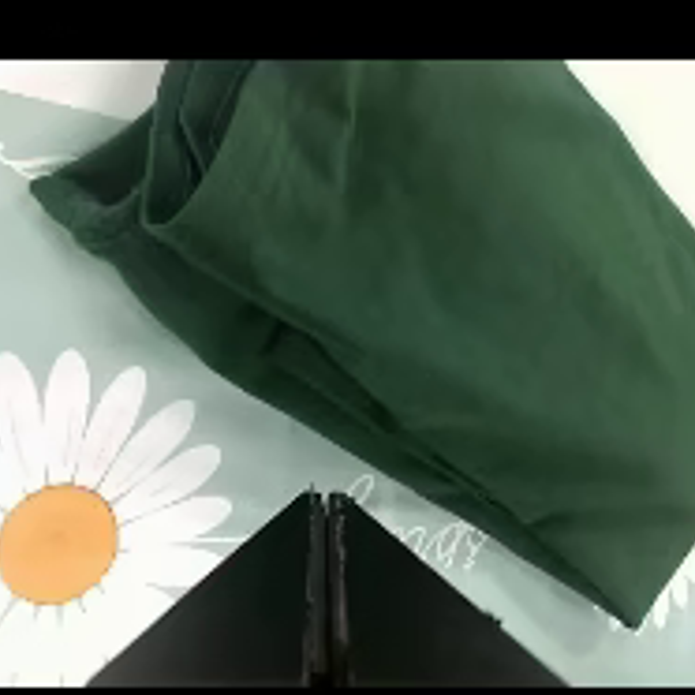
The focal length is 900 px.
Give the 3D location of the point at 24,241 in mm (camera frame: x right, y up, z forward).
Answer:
(-94, 31, 261)

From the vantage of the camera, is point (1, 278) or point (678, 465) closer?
point (1, 278)

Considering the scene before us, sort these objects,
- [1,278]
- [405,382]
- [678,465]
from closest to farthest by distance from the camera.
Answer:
1. [1,278]
2. [405,382]
3. [678,465]

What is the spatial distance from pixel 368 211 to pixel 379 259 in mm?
17

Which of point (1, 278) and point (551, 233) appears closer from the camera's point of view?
point (1, 278)

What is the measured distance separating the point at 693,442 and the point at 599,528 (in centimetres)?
7.2

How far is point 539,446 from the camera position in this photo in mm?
371

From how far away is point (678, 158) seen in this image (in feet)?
1.464

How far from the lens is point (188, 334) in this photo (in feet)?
0.951

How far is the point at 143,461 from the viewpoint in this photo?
28.7cm

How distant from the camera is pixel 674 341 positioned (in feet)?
1.377

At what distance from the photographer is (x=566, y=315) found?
1.237ft

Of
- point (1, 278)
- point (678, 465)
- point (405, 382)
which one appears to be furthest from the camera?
point (678, 465)

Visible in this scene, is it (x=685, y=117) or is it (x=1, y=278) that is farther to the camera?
(x=685, y=117)

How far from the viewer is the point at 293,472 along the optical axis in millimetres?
322

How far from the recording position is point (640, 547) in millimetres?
417

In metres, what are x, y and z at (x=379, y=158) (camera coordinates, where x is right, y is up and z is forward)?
(0.011, 0.066, 0.319)

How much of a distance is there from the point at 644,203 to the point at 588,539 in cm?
15.3

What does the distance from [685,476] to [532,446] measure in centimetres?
10.5

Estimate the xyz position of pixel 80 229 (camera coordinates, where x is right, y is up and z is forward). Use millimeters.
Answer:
(-79, 35, 266)

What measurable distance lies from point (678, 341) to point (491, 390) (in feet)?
0.399

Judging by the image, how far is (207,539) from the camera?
11.91 inches

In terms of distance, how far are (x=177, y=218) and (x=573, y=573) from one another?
9.34 inches
